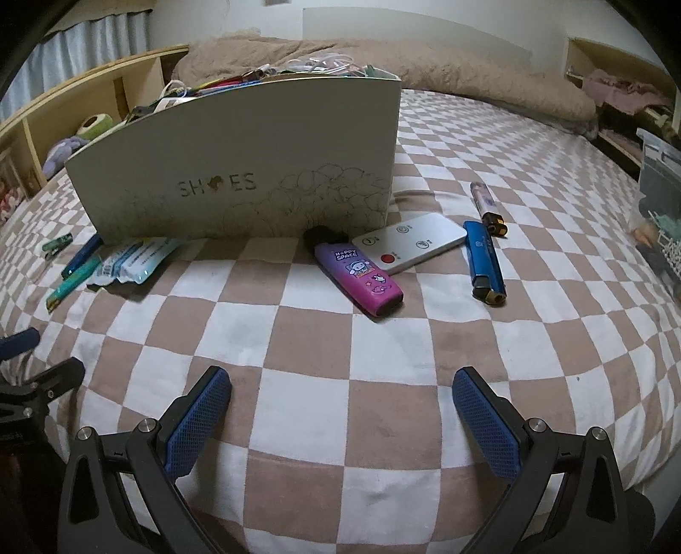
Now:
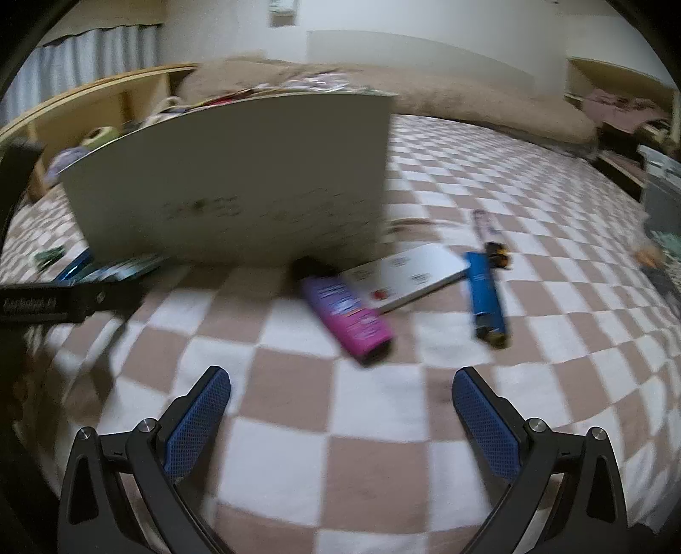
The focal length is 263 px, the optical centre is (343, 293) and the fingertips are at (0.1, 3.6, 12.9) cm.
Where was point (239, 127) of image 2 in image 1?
[252, 110]
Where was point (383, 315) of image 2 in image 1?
[391, 276]
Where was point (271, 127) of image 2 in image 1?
[283, 109]
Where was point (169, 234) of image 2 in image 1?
[181, 212]
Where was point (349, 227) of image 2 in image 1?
[356, 199]
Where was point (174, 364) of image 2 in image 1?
[201, 327]
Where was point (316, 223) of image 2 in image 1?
[327, 195]
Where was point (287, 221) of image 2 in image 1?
[299, 194]
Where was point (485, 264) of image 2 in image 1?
[483, 233]
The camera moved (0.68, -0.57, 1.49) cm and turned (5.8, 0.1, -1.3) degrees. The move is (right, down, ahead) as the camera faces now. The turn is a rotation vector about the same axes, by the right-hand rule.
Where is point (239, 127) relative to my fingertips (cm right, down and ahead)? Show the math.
In image 1: (252, 110)
Lens distortion: too large to triangulate
Depth by eye ≈ 11.2 cm
Right of the camera ≈ -5.5 cm
Down from the camera ≈ -8.8 cm
From the fingertips = (right, down, depth) − fingertips = (-5.5, -8.8, 11.2) − (0.1, 3.6, 12.9) = (-5.6, -12.4, -1.7) cm
Between the fingers? no
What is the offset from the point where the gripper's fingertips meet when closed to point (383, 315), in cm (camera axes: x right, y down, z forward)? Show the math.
In image 1: (391, 276)
Lens distortion: small
With the camera's turn undone = (391, 276) rotated by (-5.8, -0.1, 1.3) degrees = (391, 304)
Shift in y = 304 − 315 = -11 px
Pixels from centre = 304 − 293 = 11 px
Depth = (focal length × move down − pixels from centre × move ahead) / shift = (263 × (-0.57) − 11 × 1.49) / (-11) = (-149.91 − 16.39) / (-11) = -166.3 / (-11) = 15.1 cm
Right of the camera = (x − centre x) × depth / focal length = (383 − 343) × 15.1 / 263 = 2.3 cm
Down from the camera = (y − centre y) × depth / focal length = (315 − 293) × 15.1 / 263 = 1.3 cm
From the fingertips = (right, down, depth) − fingertips = (2.3, 1.3, 15.1) − (0.1, 3.6, 12.9) = (2.2, -2.3, 2.2) cm
Between the fingers? no
